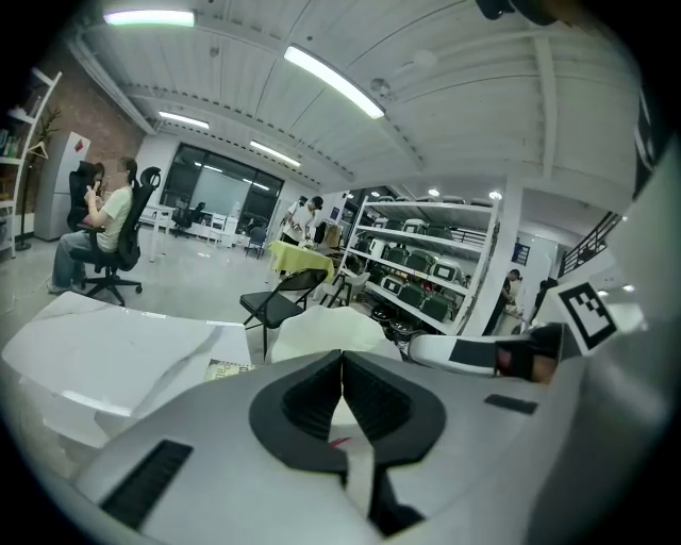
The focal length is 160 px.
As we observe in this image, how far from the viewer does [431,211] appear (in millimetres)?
1902

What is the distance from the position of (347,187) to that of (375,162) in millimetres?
1369

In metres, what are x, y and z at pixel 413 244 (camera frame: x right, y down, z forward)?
(1.156, -0.463, 2.401)

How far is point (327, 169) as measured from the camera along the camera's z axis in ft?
12.302

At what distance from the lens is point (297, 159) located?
11.491 ft

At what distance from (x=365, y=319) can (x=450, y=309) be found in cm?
101.3

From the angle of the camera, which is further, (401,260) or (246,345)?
(401,260)

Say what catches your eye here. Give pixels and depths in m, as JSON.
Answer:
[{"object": "book", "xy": [227, 370], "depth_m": 0.426}]

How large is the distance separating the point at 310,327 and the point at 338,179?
4.349 metres

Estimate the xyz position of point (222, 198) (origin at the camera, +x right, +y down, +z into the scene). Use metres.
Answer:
(-3.457, -2.215, 3.887)

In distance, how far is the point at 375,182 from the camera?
3.336m

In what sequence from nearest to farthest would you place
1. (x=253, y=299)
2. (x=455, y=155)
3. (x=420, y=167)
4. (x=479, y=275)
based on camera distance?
1. (x=253, y=299)
2. (x=479, y=275)
3. (x=455, y=155)
4. (x=420, y=167)

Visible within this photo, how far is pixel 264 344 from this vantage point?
91.3 cm

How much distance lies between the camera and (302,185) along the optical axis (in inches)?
194.41

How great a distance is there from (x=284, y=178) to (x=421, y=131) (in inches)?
165.89

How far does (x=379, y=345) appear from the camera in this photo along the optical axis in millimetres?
1131

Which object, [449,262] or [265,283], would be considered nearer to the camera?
[449,262]

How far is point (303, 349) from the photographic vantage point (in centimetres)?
92.2
